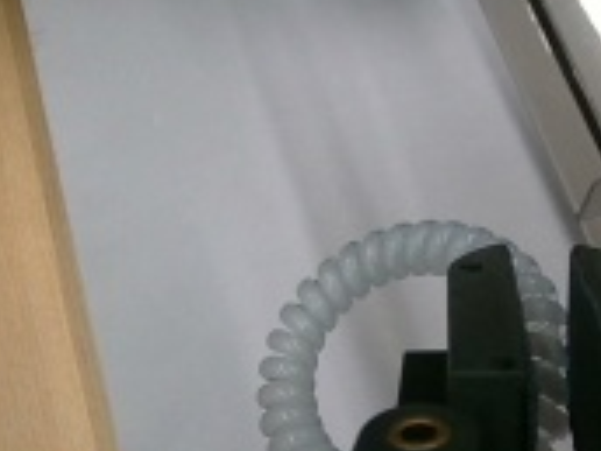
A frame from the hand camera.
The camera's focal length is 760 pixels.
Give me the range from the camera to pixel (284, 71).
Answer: I'd say 9.7 in.
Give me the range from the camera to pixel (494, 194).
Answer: I'd say 8.8 in.
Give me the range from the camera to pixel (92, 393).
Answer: I'd say 8.7 in.
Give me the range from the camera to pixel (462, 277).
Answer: I'd say 3.9 in.
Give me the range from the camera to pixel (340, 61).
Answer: I'd say 9.7 in.
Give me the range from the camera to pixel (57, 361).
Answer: I'd say 9.1 in.
